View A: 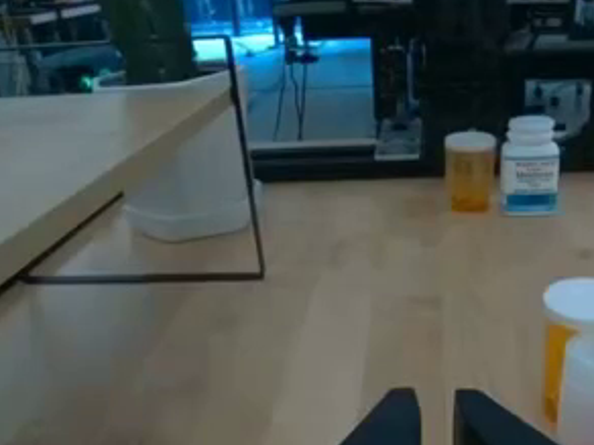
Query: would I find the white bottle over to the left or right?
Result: Right.
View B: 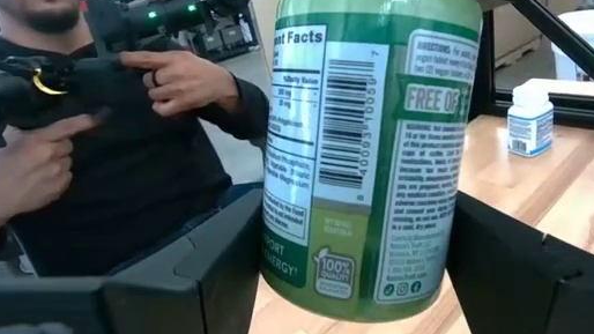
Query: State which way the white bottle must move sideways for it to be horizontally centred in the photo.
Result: Left.
